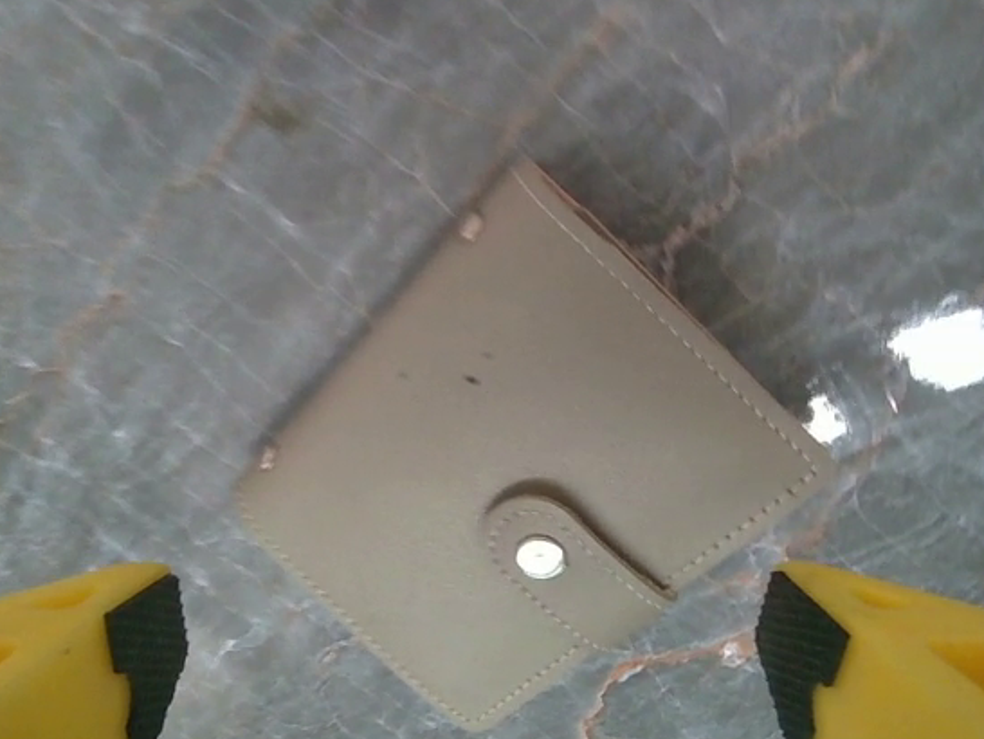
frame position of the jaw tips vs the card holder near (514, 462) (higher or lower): Lower.
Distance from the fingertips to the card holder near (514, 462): 4.9 centimetres.
